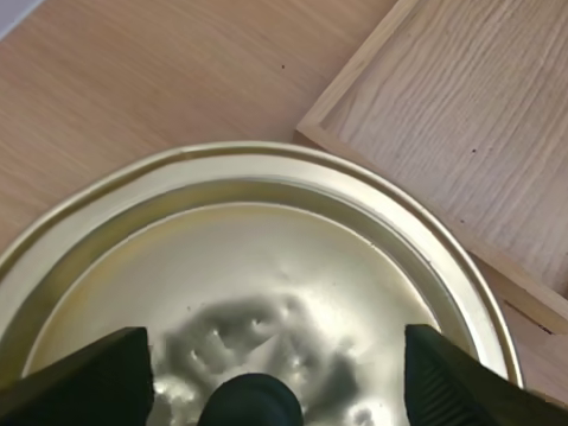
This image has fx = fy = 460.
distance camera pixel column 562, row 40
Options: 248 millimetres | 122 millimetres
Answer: 248 millimetres
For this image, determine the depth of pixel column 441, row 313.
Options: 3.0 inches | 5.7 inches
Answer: 5.7 inches
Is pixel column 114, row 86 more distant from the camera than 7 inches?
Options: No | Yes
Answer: Yes
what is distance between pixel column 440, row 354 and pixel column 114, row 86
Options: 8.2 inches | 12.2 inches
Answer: 8.2 inches
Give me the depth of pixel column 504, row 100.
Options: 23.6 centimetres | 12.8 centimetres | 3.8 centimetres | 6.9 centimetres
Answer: 23.6 centimetres
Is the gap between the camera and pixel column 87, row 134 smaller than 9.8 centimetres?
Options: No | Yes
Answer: No
